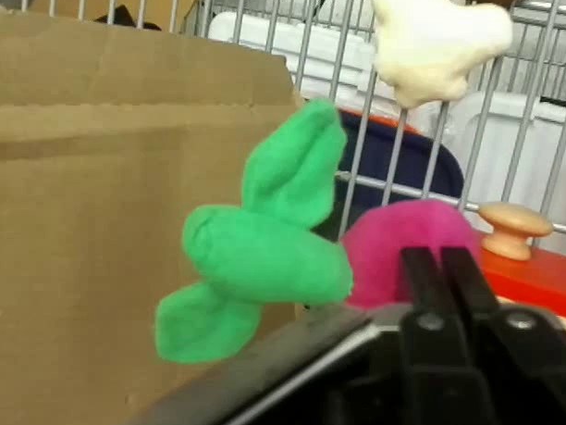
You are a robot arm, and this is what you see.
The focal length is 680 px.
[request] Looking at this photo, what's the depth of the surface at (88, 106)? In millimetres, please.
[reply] 234mm
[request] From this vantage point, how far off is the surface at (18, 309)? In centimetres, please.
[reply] 22.3cm
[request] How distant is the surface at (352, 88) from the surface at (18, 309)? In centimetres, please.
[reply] 59.2cm
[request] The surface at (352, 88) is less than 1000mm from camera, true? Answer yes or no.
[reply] yes
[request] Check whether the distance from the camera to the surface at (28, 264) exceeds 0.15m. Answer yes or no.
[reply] yes
